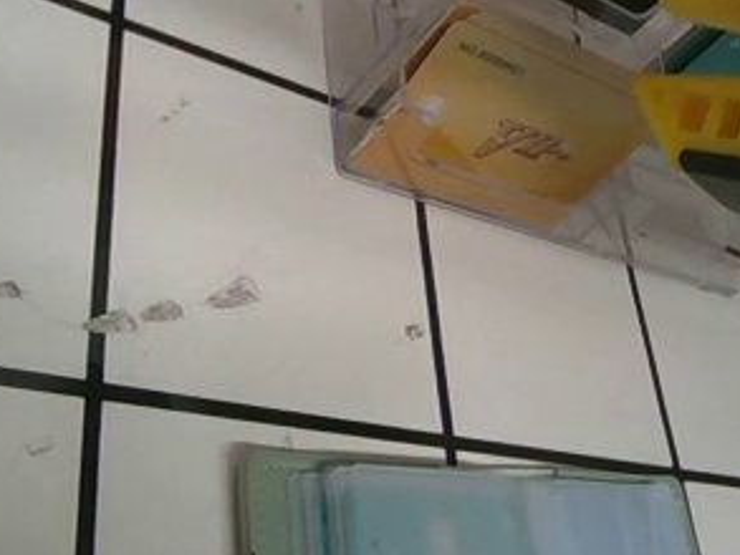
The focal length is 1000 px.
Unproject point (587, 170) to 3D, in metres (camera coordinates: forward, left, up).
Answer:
(0.321, -0.071, 0.035)

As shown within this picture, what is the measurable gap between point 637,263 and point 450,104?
117mm

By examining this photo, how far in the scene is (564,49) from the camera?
0.927 ft

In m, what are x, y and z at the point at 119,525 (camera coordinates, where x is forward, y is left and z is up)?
(0.206, 0.050, -0.049)

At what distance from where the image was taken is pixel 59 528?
0.198 m

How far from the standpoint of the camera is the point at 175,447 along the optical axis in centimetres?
22.0

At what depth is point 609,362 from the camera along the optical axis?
33.1 centimetres

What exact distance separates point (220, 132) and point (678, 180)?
0.190 metres

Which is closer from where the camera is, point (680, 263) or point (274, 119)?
point (274, 119)

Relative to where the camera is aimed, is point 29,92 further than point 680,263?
No

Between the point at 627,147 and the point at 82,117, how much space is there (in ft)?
0.564

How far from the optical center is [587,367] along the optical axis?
0.322 metres

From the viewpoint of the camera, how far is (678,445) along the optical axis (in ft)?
1.098

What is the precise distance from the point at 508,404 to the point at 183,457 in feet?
0.351

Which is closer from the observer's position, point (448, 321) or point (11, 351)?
point (11, 351)

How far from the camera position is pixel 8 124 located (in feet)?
0.739

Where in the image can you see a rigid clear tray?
(357, 117)

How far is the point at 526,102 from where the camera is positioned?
290mm
